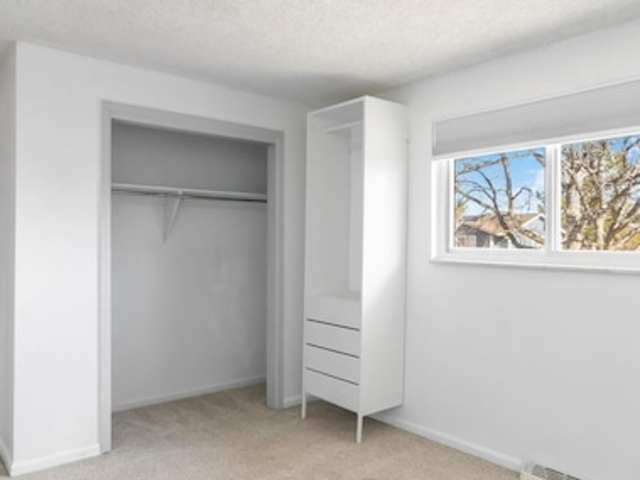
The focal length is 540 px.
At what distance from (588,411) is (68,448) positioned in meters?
2.96

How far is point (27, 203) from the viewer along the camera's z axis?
123 inches

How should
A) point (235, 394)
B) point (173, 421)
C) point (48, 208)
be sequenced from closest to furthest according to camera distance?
point (48, 208), point (173, 421), point (235, 394)

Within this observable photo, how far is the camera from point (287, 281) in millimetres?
4268

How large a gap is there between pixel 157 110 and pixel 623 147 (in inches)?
111

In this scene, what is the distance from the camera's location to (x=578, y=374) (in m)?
2.80

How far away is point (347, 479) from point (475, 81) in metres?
2.48

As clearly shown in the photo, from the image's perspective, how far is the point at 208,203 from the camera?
4661 millimetres

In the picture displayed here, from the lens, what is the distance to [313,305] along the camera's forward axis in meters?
3.93

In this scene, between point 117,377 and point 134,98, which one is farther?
point 117,377

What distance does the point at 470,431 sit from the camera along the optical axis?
3.32m

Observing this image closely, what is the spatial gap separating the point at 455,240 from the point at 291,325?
1496 millimetres

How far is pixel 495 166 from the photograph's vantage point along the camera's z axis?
134 inches

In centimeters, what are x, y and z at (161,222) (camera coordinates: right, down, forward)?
(-129, -14, 442)

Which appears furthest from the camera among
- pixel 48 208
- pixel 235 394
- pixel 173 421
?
pixel 235 394

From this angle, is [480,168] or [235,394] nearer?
[480,168]

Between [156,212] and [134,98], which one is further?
[156,212]

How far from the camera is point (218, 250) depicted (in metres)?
4.74

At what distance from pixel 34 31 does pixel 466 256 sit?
2822mm

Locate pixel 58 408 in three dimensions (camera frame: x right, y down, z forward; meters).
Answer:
(-1.55, 1.00, 3.20)

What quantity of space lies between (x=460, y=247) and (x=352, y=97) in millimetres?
1479

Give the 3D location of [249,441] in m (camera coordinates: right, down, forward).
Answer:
(-0.46, 1.32, 3.49)

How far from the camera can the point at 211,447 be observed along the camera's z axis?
3.40 meters
